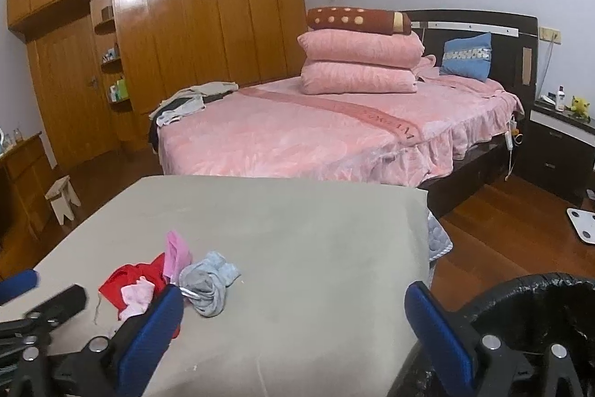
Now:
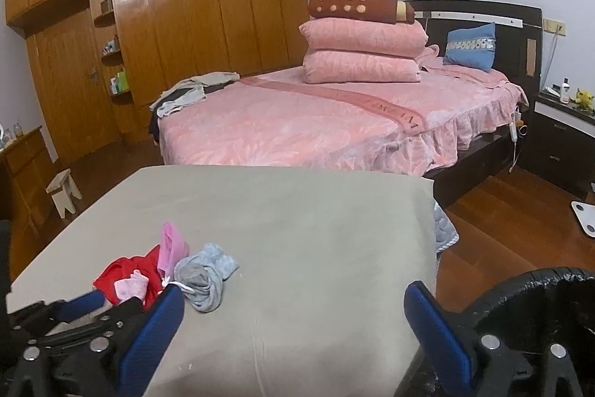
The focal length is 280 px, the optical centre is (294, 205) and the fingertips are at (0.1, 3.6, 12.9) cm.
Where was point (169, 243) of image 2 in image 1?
[173, 251]
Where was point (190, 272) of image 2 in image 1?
[195, 279]
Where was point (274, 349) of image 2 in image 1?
[275, 351]
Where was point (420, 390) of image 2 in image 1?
[413, 388]
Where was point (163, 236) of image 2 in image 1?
[168, 244]
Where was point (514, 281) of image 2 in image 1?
[505, 287]
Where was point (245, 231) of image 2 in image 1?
[246, 240]
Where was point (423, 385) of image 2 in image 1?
[415, 383]
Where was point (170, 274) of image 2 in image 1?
[175, 280]
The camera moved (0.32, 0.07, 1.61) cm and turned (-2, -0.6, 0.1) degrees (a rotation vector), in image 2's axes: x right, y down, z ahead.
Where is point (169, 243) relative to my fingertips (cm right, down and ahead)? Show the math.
Same point in image 1: (173, 251)
Lens distortion: small
Without the rotation = (173, 251) rotated by (2, 0.6, -0.1) degrees = (177, 241)
Shift in x = 177 - 169 = 8 px, too small to triangulate
Estimated depth ≈ 27.5 cm
Right of the camera ≈ -13.3 cm
Down from the camera ≈ 4.0 cm
From the fingertips = (right, down, depth) - fingertips = (-13.3, 4.0, 27.5) - (0.1, 3.6, 12.9) = (-13.4, 0.4, 14.6) cm
Would the fingertips close on that exact spot? no
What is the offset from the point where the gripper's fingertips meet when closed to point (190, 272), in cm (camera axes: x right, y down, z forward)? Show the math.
Same point in image 1: (195, 279)
Lens distortion: too large to triangulate
Estimated depth ≈ 21.9 cm
Right of the camera ≈ -8.8 cm
Down from the camera ≈ 5.6 cm
From the fingertips = (right, down, depth) - fingertips = (-8.8, 5.6, 21.9) - (0.1, 3.6, 12.9) = (-8.9, 2.0, 9.0) cm
Would the fingertips close on that exact spot? no
